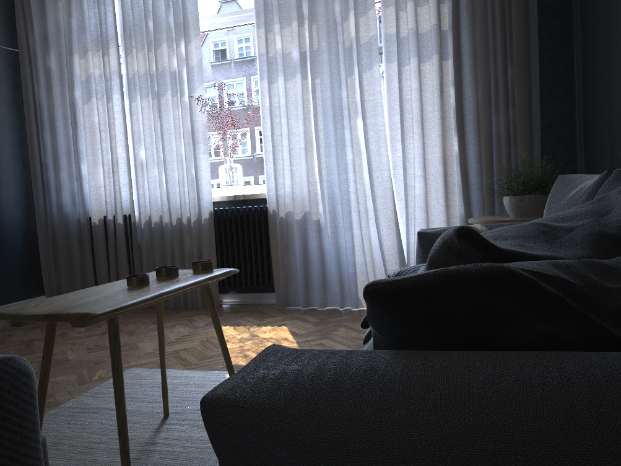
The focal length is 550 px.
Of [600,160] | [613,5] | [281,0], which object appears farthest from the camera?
[281,0]

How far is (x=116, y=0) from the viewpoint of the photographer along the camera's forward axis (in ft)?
15.1

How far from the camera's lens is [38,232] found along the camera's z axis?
4.51m

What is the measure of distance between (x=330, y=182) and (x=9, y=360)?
3090 millimetres

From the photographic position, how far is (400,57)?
355 centimetres

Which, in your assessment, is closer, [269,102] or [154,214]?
[269,102]

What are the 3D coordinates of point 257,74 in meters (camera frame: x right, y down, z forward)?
(-0.41, -1.24, 4.29)

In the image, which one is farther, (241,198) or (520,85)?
(241,198)

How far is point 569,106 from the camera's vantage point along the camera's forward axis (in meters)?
3.49

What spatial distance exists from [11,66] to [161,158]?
1693mm

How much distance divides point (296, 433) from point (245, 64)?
416cm

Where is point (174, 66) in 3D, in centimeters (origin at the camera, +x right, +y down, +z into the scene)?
(-99, -122, 404)

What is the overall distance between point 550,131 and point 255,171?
2.15m

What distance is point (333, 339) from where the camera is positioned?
297 centimetres

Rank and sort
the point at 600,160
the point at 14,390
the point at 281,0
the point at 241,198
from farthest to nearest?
the point at 241,198 → the point at 281,0 → the point at 600,160 → the point at 14,390

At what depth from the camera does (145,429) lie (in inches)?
75.0

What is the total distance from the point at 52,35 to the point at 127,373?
10.0 feet

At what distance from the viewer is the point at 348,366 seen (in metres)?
0.54

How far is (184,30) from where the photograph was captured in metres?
3.98

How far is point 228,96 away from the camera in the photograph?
4.38 m

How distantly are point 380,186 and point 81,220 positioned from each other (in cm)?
243

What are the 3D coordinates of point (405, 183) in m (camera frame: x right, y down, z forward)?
(0.62, -0.32, 3.60)
